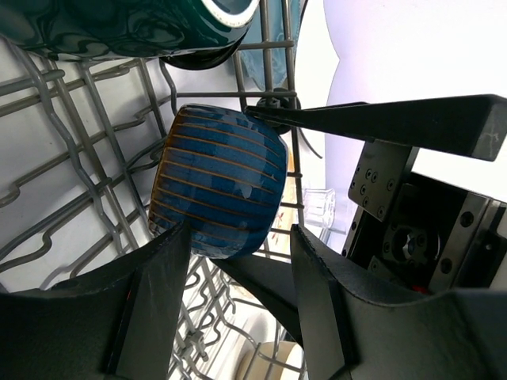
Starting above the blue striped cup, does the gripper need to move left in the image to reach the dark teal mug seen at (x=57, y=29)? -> yes
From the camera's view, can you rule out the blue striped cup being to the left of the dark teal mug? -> yes
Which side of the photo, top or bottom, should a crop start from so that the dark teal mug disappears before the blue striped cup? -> top
